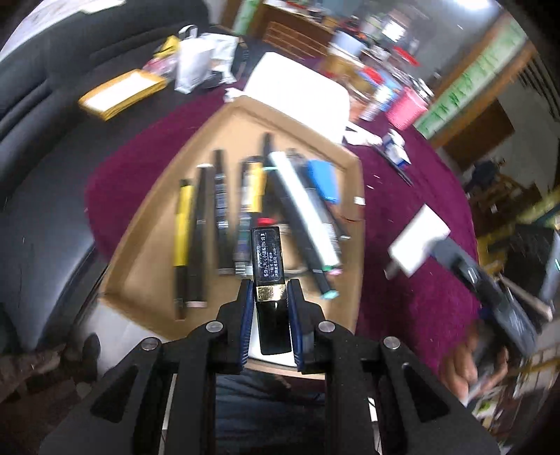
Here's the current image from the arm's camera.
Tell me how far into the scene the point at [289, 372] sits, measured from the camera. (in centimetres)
Its depth is about 14.8 cm.

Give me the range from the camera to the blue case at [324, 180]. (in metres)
Estimated at 0.269 m.

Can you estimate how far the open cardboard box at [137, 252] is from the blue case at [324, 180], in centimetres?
~23.0 cm

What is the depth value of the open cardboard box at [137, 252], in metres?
It's roughly 0.161 m from the lens.

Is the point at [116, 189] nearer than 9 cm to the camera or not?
no

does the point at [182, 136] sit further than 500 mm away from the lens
no

